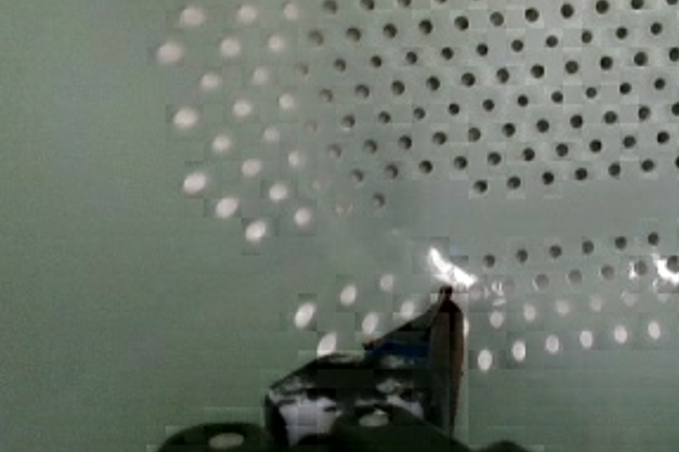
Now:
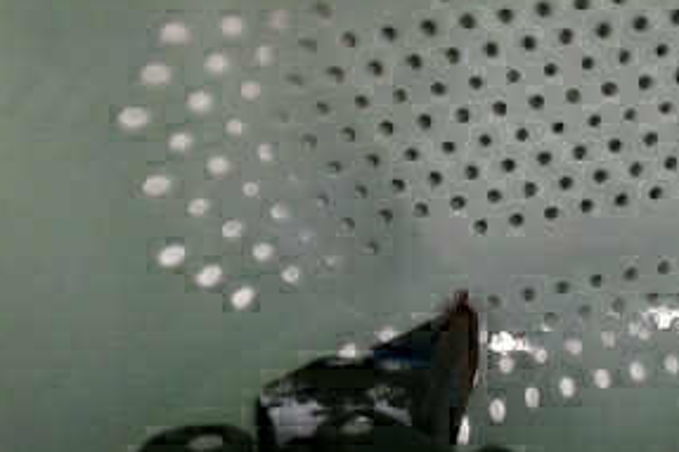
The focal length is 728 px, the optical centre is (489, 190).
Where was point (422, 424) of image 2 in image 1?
on the gripper
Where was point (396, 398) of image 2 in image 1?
on the gripper
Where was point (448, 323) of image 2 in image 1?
on the gripper
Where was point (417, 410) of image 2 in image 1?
on the gripper
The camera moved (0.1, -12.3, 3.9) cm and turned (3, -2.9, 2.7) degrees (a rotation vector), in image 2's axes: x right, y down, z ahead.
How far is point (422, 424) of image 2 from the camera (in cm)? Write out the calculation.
Match in image 1: it moves with the camera, so can't triangulate
Depth by eye: about 10.6 cm
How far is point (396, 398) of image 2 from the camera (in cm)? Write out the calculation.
Match in image 1: it moves with the camera, so can't triangulate
Depth by eye: about 10.8 cm
